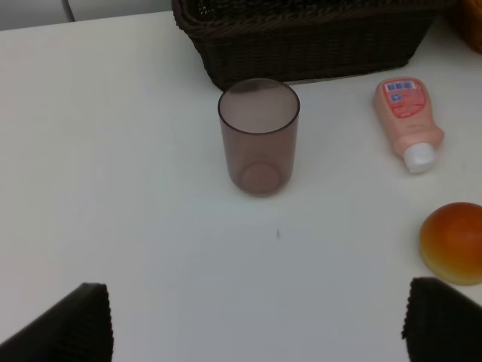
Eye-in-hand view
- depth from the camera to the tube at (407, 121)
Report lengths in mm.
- Approximately 443 millimetres.
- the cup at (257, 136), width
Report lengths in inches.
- Close to 2.4 inches.
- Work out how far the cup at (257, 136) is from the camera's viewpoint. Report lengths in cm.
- 35.7 centimetres from the camera.
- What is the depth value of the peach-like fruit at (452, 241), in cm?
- It's roughly 35.0 centimetres from the lens.
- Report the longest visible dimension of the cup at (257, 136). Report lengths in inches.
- Looks like 4.2 inches.
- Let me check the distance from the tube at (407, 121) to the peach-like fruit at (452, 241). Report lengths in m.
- ~0.139 metres
